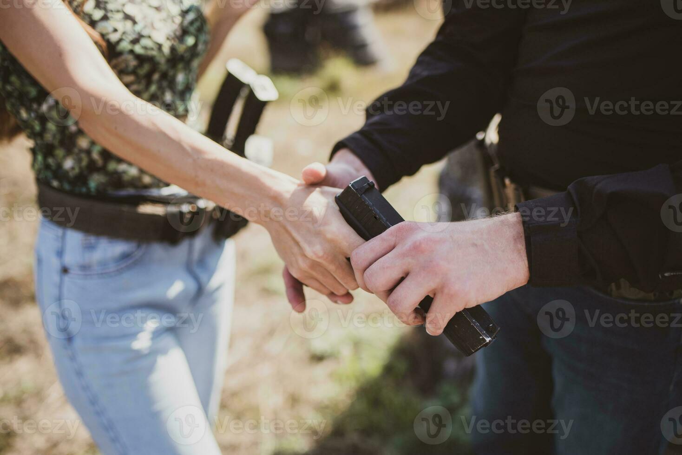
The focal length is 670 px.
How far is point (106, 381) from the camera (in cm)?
74.0
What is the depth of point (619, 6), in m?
0.64
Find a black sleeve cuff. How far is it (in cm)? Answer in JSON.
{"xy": [552, 240], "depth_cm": 61.0}
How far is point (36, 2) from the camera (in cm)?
63.9
